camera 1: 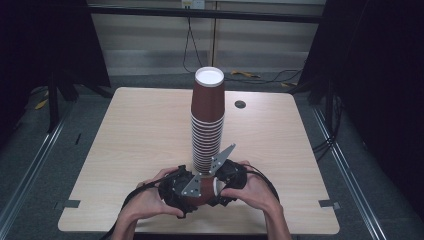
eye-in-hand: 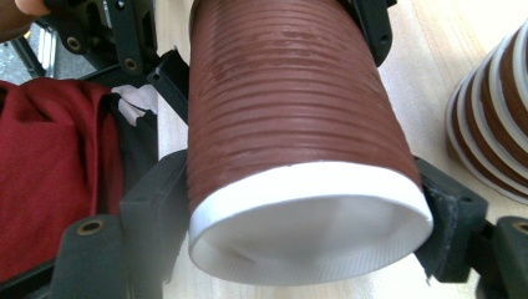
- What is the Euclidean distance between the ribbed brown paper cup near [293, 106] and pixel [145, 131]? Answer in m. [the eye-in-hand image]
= 0.259
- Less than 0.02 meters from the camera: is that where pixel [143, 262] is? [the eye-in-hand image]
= no
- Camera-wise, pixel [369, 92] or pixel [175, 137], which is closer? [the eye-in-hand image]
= pixel [369, 92]
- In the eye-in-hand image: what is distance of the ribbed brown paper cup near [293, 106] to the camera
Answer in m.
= 0.058
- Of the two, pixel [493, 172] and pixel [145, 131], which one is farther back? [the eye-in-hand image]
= pixel [145, 131]
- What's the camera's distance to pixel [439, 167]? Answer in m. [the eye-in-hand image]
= 0.151
